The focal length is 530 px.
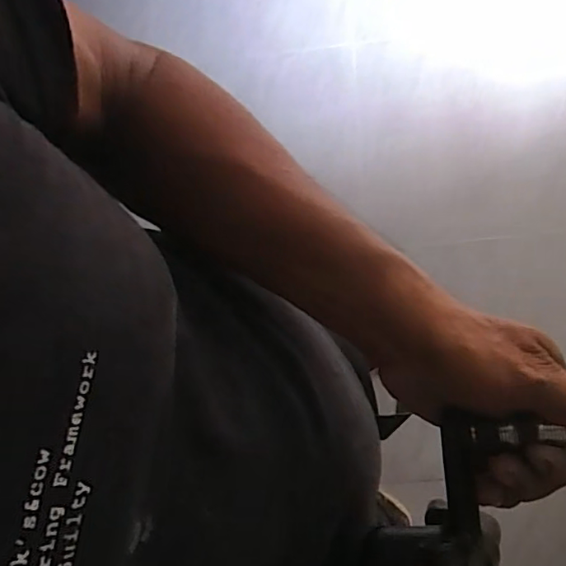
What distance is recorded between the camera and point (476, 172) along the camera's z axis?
138.9cm

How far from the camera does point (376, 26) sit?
1.461 meters

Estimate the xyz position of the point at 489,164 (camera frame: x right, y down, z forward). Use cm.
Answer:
(57.5, -32.5, 136.9)

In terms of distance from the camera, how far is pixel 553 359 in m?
0.254

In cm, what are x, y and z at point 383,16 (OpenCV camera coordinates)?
(29.5, -73.1, 145.8)

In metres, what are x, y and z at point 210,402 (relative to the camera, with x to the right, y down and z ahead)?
(-0.033, 0.063, 0.291)

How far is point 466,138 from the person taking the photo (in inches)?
54.86

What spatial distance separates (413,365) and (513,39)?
139.4 cm

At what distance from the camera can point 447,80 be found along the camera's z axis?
1.392 m

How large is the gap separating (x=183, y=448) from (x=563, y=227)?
4.226 ft

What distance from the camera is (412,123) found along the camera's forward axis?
4.796 feet

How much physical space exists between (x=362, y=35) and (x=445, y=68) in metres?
0.250

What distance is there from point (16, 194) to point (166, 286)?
0.224 ft

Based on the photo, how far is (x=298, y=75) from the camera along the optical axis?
155.1 centimetres

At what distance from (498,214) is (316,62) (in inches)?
26.22

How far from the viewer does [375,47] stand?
147.5 cm

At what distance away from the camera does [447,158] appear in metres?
1.423
